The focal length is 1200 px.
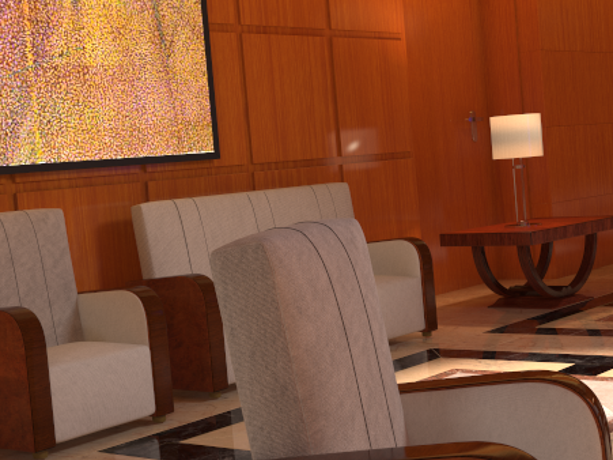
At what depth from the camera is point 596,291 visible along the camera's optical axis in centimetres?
833

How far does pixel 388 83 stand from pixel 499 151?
0.88 metres

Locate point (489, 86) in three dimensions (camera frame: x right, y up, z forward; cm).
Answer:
(146, 115, 952)

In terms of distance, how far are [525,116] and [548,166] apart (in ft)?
5.35

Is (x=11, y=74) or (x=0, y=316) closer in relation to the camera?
(x=0, y=316)

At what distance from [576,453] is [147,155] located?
4229 millimetres

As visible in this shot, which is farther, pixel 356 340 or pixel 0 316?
pixel 0 316

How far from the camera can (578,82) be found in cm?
964

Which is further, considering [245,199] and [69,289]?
[245,199]

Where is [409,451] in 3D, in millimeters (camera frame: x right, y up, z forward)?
(172, -368, 2002)

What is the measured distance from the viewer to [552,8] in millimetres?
9354

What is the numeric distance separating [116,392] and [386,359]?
2.79 meters

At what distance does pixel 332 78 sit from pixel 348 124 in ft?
1.03

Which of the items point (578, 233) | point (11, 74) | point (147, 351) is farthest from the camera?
point (578, 233)

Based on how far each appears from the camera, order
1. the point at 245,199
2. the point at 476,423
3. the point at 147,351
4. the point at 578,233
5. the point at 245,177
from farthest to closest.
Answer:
1. the point at 578,233
2. the point at 245,177
3. the point at 245,199
4. the point at 147,351
5. the point at 476,423

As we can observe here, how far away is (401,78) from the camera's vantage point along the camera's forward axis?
8.11 meters

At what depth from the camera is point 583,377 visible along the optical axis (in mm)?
5408

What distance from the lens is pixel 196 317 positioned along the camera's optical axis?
5.70 meters

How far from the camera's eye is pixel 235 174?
692cm

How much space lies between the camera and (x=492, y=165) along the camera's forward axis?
9581 millimetres

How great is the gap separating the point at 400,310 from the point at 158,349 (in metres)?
1.86

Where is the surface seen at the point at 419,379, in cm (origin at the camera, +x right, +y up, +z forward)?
(54, -71, 576)

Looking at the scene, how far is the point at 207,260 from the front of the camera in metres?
6.25
